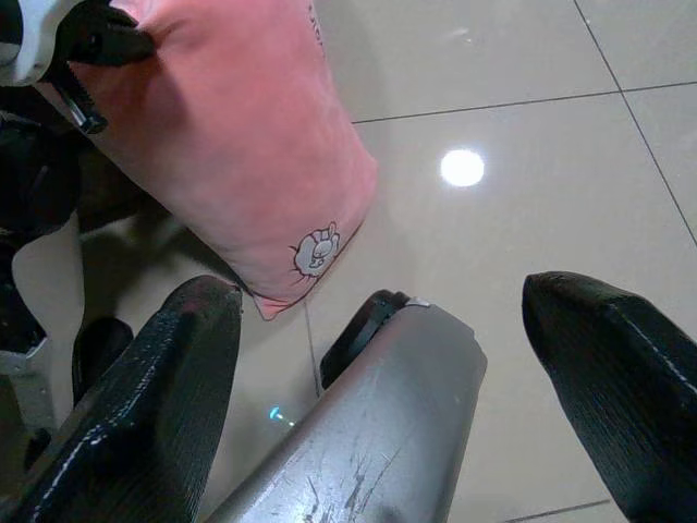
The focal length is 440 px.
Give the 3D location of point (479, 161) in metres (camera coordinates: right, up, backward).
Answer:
(0.189, 0.139, -0.636)

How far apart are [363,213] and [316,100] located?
0.647 ft

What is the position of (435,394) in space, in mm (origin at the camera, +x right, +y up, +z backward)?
(34, -53, -175)

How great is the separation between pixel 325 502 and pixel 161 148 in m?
0.281

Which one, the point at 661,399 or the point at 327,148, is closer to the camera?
the point at 661,399

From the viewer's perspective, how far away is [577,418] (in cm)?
8.2

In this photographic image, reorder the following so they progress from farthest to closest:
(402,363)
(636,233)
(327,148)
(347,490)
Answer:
(636,233) → (327,148) → (402,363) → (347,490)

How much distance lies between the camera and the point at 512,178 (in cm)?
62.9

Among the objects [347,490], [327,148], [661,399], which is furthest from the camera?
[327,148]

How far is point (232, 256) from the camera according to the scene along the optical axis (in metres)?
0.449

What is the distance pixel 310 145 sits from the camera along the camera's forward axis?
0.403 metres

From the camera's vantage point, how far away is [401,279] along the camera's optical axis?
1.886 ft

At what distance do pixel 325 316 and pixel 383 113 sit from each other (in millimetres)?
311

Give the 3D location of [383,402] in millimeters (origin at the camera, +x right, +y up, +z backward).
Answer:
(13, -51, -158)

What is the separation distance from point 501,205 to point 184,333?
1.969ft

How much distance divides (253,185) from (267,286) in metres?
0.161

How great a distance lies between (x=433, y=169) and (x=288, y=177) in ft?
0.970

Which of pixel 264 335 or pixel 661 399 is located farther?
pixel 264 335

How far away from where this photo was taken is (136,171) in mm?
344

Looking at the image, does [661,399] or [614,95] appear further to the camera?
[614,95]

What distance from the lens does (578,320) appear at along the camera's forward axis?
79 mm

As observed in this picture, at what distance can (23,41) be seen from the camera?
193 millimetres

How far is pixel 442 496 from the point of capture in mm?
147
